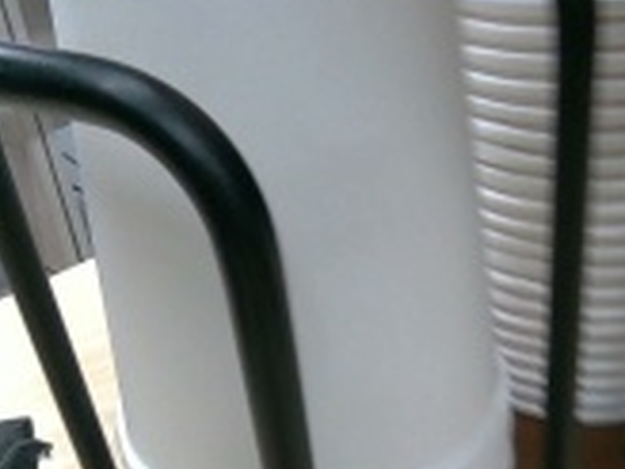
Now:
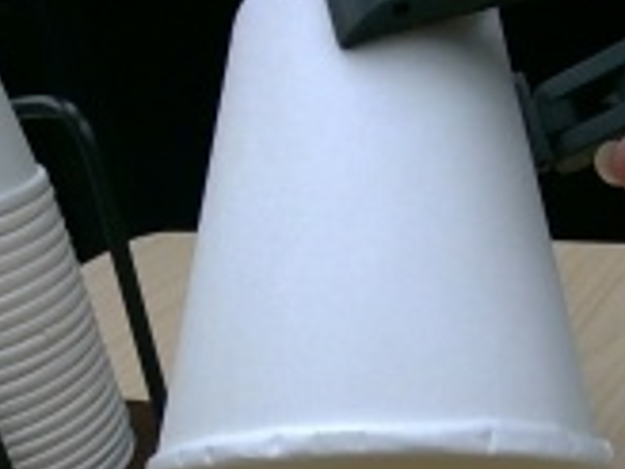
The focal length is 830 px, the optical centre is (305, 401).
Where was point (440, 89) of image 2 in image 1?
out of view
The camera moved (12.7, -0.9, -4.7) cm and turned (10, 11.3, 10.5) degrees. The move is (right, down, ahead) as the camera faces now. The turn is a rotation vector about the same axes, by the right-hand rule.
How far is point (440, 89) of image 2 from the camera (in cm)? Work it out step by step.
Same point in image 1: out of view, so can't triangulate
Depth ≈ 13.5 cm
